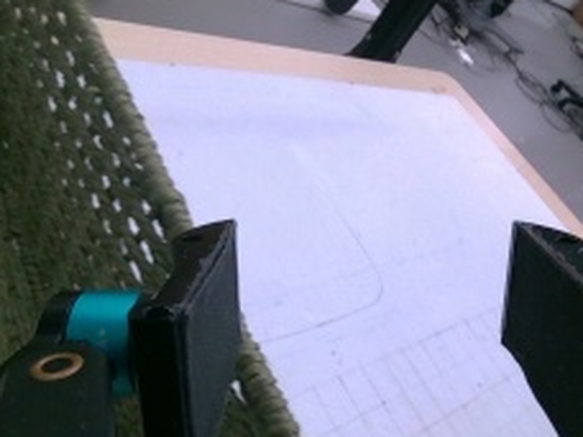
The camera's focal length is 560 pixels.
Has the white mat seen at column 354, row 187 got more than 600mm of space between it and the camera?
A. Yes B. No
B
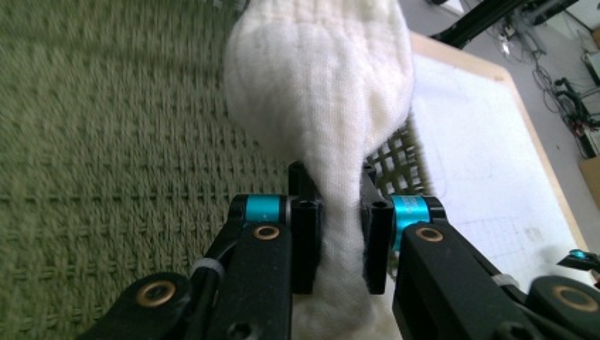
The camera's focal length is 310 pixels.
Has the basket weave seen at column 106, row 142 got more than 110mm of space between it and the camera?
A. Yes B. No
A
